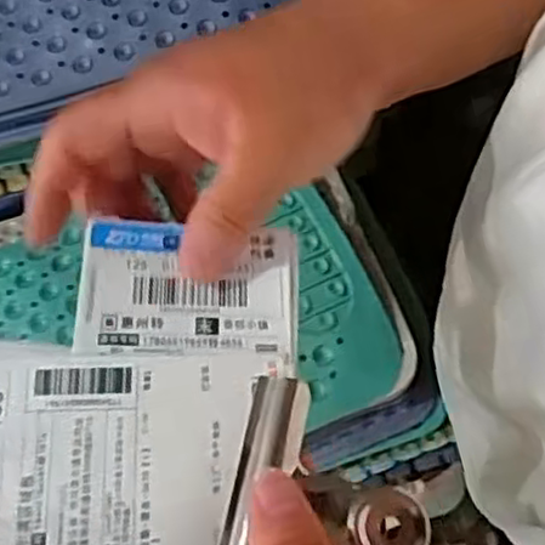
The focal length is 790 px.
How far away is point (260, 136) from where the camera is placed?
0.900 feet

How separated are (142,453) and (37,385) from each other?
0.04 m

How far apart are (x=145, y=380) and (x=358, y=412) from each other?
0.60 m

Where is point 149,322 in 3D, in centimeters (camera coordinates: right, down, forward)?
(-4.5, 1.7, 29.1)

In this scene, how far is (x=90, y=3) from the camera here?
34.04 inches

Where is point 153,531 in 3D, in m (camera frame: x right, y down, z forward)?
(-0.039, 0.082, 0.268)

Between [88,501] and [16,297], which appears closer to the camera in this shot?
[88,501]

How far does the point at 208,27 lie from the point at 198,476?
67.0 cm

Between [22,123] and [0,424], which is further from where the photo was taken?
[22,123]

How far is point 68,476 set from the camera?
0.888 feet

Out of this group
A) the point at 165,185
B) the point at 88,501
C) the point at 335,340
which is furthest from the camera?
the point at 335,340

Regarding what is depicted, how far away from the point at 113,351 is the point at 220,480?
0.06m

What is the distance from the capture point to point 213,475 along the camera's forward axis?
0.28m

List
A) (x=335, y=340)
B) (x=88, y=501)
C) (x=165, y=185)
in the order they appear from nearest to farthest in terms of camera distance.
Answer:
(x=88, y=501)
(x=165, y=185)
(x=335, y=340)

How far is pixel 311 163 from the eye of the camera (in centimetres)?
28.8

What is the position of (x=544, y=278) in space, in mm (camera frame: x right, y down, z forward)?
(100, 1, 297)

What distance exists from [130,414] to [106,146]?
9.7 centimetres

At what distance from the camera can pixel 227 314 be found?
11.61 inches

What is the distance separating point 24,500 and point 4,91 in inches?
27.25

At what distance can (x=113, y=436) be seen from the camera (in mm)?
275

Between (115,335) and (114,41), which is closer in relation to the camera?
(115,335)

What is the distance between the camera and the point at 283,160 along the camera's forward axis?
28.1 cm

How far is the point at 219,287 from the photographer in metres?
0.30
